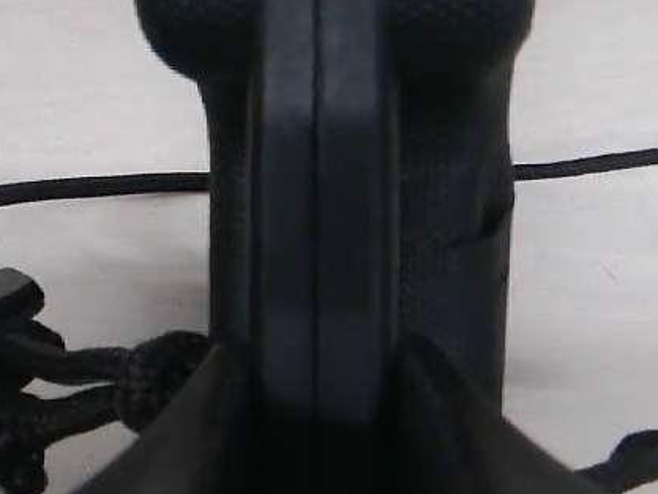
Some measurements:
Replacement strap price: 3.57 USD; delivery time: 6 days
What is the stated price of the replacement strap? 3.57 USD
How far off is the point seen at <336, 108> from whoever took this picture? About 10.5 cm.
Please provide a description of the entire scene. A dark, elongated object with rounded, textured parts at the top occupies the centre of the view, partly hidden behind a blurred dark shape with a vertical seam. Black cord extends to the left and right, and a knotted black cord lies at the lower left. Everything is set against a pale, off-white surface.
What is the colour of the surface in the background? The surface is a pale off-white.
Please report the distance between the lens and the point at <611, 308>. About 31.3 cm.
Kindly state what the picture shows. The picture shows a close view of a dark object and black cords on a light surface, with a blurred dark shape in the foreground.
